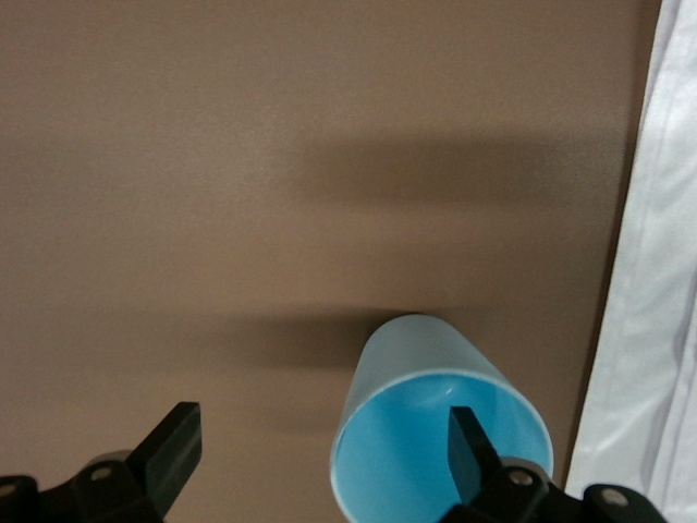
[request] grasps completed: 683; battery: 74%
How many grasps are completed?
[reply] 683 grasps have been completed.
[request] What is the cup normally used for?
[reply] Holding drinks
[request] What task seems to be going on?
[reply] Picking up or placing a cup
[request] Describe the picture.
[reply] A light blue cup sits on a brown surface with a black gripper finger reaching into its opening, another finger to the left, and white fabric along the right side.
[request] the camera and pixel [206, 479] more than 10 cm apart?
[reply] yes
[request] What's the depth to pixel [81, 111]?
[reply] about 20.0 cm
